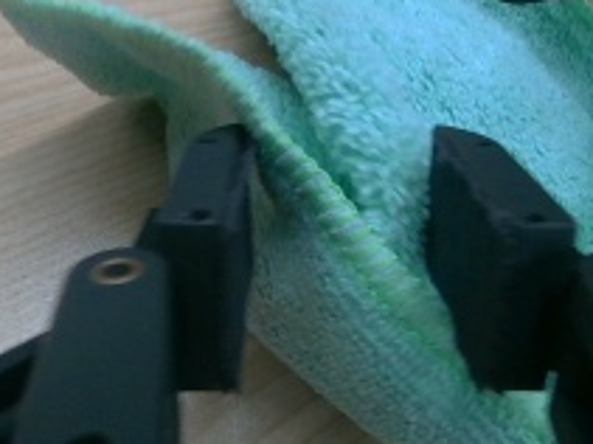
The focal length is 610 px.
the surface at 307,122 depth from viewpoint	12 cm
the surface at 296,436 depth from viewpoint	14 cm
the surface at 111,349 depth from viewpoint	6 cm
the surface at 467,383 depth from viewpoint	9 cm
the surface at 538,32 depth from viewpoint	19 cm
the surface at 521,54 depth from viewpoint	18 cm
